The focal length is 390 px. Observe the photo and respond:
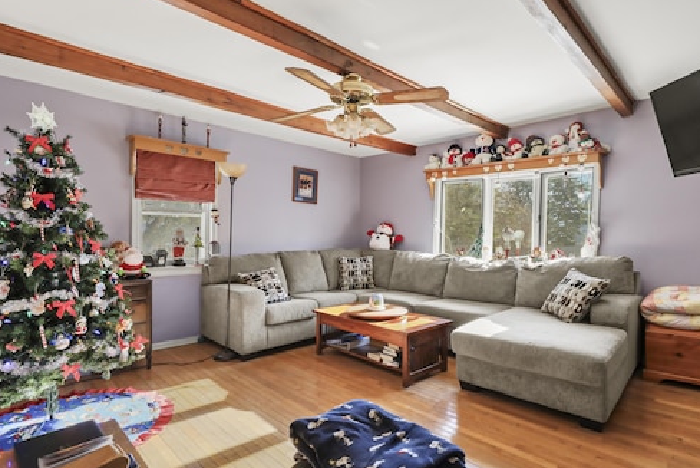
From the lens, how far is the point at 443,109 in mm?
3362

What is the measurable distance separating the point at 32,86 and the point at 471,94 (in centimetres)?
346

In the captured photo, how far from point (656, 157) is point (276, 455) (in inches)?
146

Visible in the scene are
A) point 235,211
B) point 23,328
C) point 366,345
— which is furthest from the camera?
point 235,211

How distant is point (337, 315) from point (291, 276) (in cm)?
128

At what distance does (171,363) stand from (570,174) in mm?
4162

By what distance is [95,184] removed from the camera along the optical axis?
3.59 metres

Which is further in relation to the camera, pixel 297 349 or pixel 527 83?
pixel 297 349

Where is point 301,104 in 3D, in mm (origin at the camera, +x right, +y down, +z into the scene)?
(-417, -1181, 3644)

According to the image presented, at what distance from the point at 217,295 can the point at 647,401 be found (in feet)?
12.1

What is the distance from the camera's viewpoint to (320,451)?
122 cm

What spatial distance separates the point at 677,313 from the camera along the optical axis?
271 cm

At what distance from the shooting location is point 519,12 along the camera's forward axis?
6.58ft

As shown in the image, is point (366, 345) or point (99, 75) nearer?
point (99, 75)

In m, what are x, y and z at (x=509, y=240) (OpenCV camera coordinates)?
(1.80, 0.07, 4.18)

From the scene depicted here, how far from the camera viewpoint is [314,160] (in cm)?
521

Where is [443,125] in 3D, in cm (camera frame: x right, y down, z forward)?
(103, -116, 413)

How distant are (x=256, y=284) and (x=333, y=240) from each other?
175 centimetres

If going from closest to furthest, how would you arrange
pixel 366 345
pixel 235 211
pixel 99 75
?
pixel 99 75
pixel 366 345
pixel 235 211

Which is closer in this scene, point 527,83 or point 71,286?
point 71,286

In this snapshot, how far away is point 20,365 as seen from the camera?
2.22 m

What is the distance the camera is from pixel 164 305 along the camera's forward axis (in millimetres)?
3963

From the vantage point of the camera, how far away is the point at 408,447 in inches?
47.6
